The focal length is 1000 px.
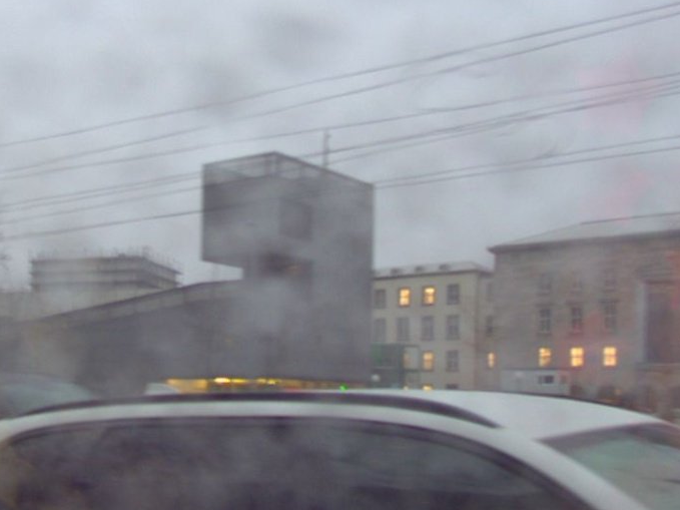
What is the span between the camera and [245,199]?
50.6 m

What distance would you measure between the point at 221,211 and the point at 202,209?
45.0 inches

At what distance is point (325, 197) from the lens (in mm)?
53709

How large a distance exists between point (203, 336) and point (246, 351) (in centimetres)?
290

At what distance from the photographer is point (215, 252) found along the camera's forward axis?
51173 mm

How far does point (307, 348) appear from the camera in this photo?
5122 cm

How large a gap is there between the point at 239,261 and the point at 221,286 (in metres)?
1.54

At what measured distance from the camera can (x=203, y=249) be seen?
5164 cm

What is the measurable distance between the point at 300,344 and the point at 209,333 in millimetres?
4712

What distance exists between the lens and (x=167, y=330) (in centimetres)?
5239

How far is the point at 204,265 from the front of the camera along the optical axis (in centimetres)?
5164

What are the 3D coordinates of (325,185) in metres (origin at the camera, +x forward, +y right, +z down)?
(53.79, -0.86, -3.50)

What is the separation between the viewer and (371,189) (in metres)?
57.4

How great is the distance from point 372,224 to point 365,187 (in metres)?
2.05

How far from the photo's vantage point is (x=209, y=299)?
167ft

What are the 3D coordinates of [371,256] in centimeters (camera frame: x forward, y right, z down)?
(5710, 162, 10)

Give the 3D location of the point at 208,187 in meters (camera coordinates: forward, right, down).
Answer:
(51.91, -6.81, -3.36)

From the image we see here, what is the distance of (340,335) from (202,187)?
10.5 meters
